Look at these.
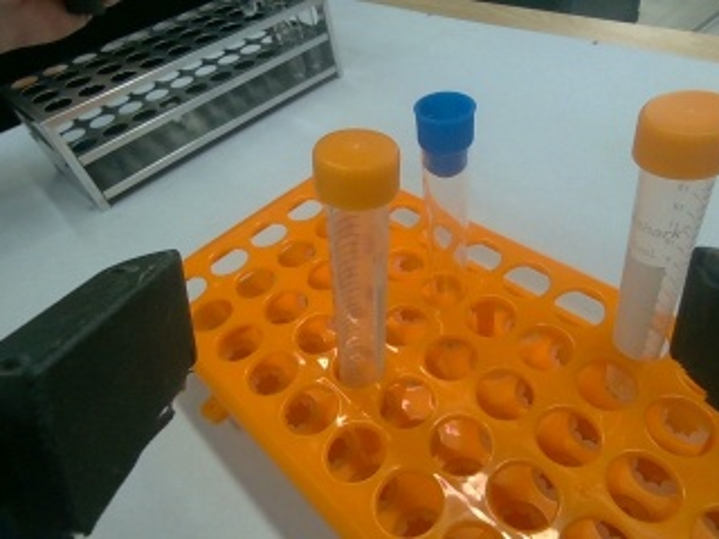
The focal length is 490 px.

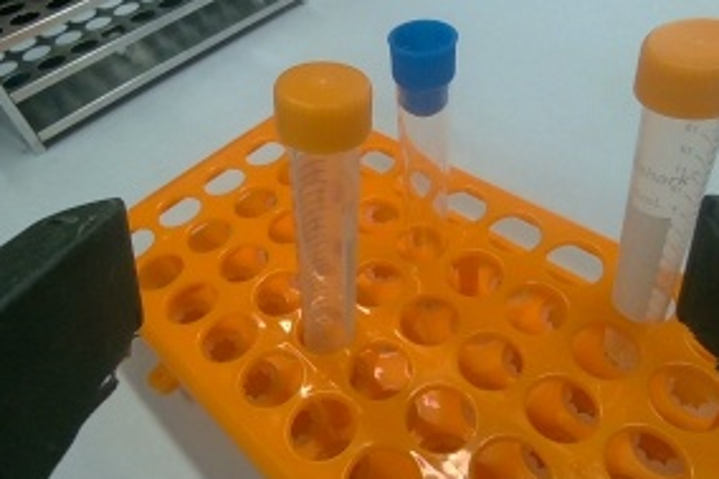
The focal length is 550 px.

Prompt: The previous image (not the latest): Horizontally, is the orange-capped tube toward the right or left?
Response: Right

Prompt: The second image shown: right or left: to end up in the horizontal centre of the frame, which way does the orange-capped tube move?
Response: Left

